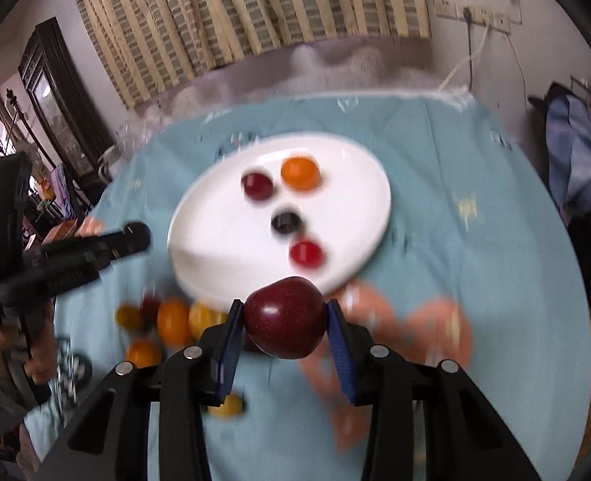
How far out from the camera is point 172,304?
0.200 metres

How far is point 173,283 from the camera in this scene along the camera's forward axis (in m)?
0.261

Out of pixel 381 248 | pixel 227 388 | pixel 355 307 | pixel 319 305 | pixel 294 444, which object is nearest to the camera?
pixel 227 388

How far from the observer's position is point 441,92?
38.2 cm

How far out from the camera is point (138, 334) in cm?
22.8

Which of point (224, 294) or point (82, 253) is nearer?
point (82, 253)

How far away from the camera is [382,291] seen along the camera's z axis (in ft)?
0.639

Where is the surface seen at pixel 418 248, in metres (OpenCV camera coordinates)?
(0.114, 0.007, 0.204)

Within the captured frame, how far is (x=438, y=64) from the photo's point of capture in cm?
63.3

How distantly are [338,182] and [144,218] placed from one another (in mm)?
326

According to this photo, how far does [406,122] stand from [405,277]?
277 mm

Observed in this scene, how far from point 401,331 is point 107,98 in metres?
1.759

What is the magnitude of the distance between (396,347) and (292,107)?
18.62 inches

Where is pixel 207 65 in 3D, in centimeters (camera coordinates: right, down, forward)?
(-31.5, -64.5, 67.5)

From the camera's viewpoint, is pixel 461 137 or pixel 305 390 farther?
pixel 461 137

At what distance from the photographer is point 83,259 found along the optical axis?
0.363 ft

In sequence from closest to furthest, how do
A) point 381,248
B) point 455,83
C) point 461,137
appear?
point 381,248 → point 461,137 → point 455,83

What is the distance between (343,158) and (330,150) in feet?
0.081

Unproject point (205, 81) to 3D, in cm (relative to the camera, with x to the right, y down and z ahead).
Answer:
(-41.6, -74.6, 90.3)

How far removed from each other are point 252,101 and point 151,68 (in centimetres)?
54.9

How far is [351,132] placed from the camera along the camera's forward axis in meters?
0.348

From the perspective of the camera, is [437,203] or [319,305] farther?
[437,203]

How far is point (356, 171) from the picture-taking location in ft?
0.893
